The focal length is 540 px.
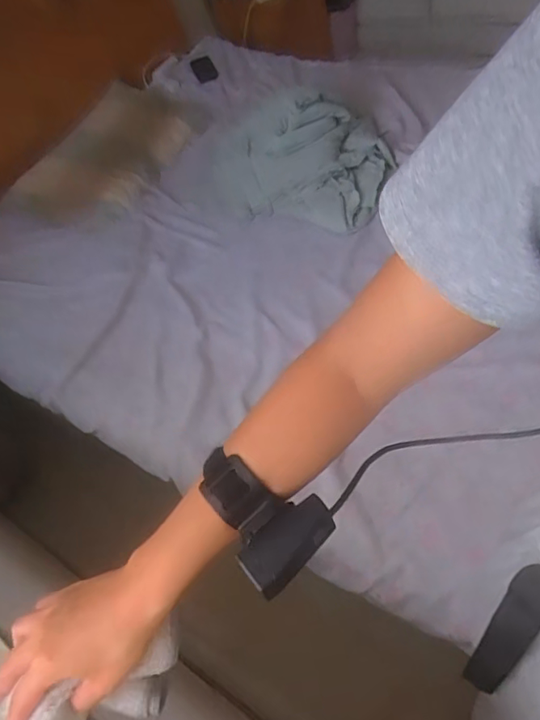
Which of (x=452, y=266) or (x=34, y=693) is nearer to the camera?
(x=452, y=266)

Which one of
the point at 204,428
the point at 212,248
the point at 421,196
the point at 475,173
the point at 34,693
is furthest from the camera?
the point at 212,248

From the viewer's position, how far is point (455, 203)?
228 millimetres

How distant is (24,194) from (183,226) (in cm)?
48.1

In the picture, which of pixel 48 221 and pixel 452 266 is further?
pixel 48 221

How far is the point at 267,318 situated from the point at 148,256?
1.425 ft

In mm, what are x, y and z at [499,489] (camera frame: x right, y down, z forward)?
(366, 206, 869)

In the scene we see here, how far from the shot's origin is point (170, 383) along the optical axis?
117.6cm

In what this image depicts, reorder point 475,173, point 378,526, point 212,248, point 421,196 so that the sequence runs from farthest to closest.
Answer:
point 212,248 > point 378,526 > point 421,196 > point 475,173

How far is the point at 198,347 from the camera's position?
121.8 centimetres

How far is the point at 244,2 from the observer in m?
2.33

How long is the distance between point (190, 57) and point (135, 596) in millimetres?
2343

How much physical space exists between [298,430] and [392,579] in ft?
1.88

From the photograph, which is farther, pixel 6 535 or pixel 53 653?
pixel 6 535

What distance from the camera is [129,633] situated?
361 millimetres

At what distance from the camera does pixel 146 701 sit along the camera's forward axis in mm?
410

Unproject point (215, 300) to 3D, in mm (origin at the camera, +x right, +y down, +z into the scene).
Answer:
(-135, -147, 1343)

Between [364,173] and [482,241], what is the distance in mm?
1334

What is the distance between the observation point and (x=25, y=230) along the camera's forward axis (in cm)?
154.7

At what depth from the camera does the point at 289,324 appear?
1.22m

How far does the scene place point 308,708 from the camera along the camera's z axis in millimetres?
2089

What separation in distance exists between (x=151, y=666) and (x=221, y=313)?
0.98 m

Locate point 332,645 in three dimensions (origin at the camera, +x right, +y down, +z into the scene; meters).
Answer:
(0.210, 0.956, 1.821)
